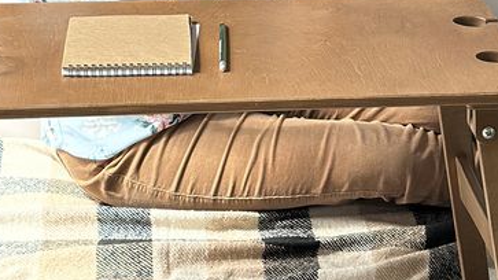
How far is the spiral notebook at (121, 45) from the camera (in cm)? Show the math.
Edges: (64, 47), (197, 45)
Real span ≈ 17.8 cm
Span in pixels = sqrt((197 - 64)^2 + (47 - 45)^2) = 133 px
Focal length ≈ 1360 px
Distance = focal length * real span / span in pixels = 1360 * 17.8 / 133 = 182.0 cm
